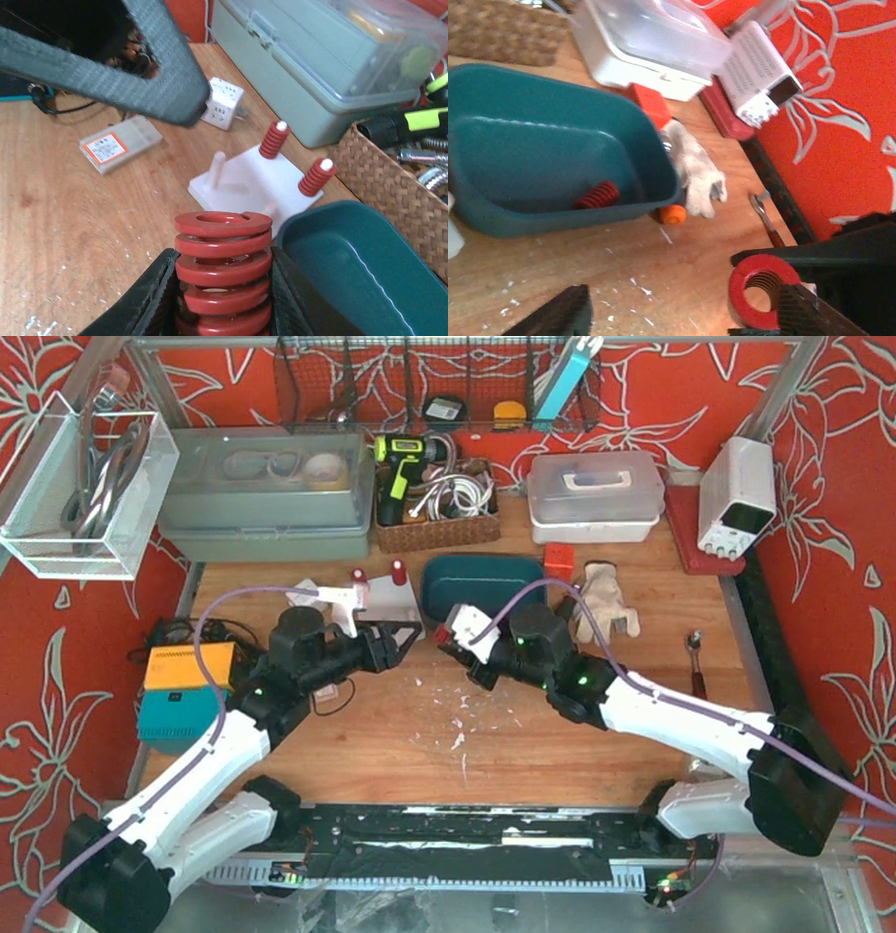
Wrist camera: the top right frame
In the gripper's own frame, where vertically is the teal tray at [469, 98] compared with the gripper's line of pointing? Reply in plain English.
Shift 2.2 cm up to line up.
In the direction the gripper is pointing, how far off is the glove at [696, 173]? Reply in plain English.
Approximately 38.7 cm.
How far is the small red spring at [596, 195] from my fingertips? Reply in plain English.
Around 26.6 cm to the small red spring at [596, 195].
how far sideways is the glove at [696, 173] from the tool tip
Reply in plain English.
Approximately 1.9 cm right.
